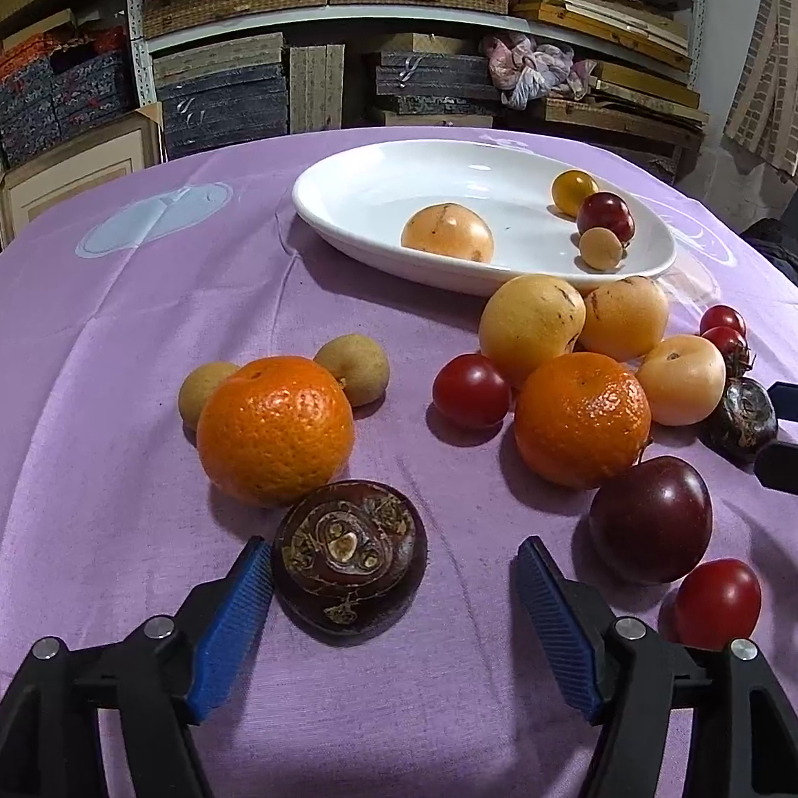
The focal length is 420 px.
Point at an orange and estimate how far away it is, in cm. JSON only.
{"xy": [274, 432], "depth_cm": 10.7}
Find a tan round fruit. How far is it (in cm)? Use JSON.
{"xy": [531, 320], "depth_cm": 14.0}
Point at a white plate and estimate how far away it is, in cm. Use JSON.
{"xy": [358, 196], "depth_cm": 27.7}
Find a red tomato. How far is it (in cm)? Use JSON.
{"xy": [719, 601], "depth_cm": 9.0}
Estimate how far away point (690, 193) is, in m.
1.245
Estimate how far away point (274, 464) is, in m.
0.107
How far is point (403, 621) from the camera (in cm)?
11.4
